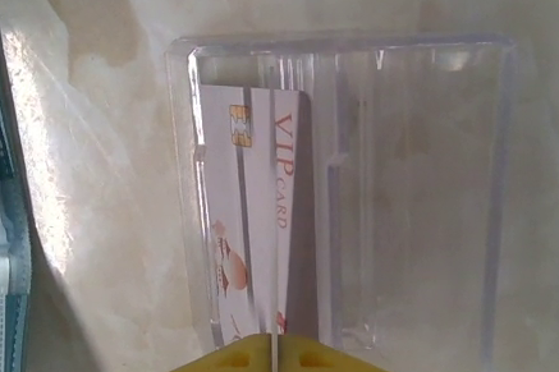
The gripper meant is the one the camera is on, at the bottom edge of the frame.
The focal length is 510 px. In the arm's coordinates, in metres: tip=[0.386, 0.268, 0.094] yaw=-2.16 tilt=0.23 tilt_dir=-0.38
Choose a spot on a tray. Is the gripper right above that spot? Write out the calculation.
Tray: pixel (493, 242)
Where the gripper would land: (286, 221)
Offset right in the picture ≈ 0.070 m
Offset up in the picture ≈ -0.006 m
Picture right, in the arm's axes = (cos(yaw), sin(yaw)) = (cos(-2.16), sin(-2.16)) = (-0.556, -0.831)
Picture up, in the arm's axes = (-sin(yaw), cos(yaw)) = (0.831, -0.556)
Move = offset right × picture right + offset up × picture up = 0.070 × (-0.556, -0.831) + (-0.006) × (0.831, -0.556) = (-0.044, -0.055) m
Goal = tip + move = (0.386, 0.268) + (-0.044, -0.055) = (0.342, 0.213) m
Distance to move = √((-0.044)² + (-0.055)²) = 0.070 m
Lined up (within 0.02 m)? 0.070 ≥ 0.02, so no
